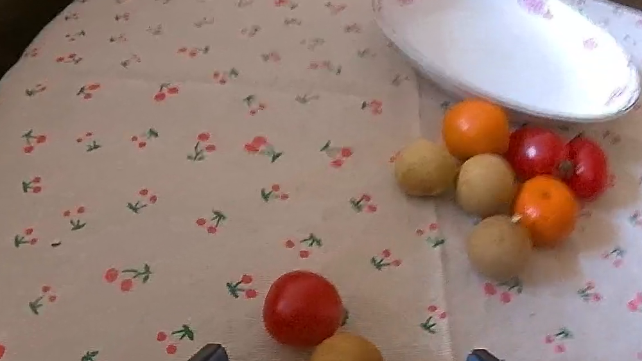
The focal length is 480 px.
Prompt: From the cherry-print cloth seen at x=199, y=135, which vertical direction in the image leads to the red tomato seen at x=303, y=311? Say up or down.
Response: down

Prompt: Based on the image, is the red tomato seen at x=303, y=311 less than 2 inches across? Return a boolean.
Response: True

Prompt: The white flowered plate seen at x=488, y=33 doesn't move, so does the red tomato seen at x=303, y=311 have to travel farther from the camera or closer to the camera to get to it?
Response: farther

Prompt: In the wrist camera image, does the red tomato seen at x=303, y=311 need to be moved right or left to be at the white flowered plate seen at x=488, y=33?
Response: right

Prompt: Getting the cherry-print cloth seen at x=199, y=135 to the white flowered plate seen at x=488, y=33 means moving it which way on screen, right or left?
Response: right

Prompt: Image question: is the white flowered plate seen at x=488, y=33 up or down from the red tomato seen at x=303, y=311?
Response: up

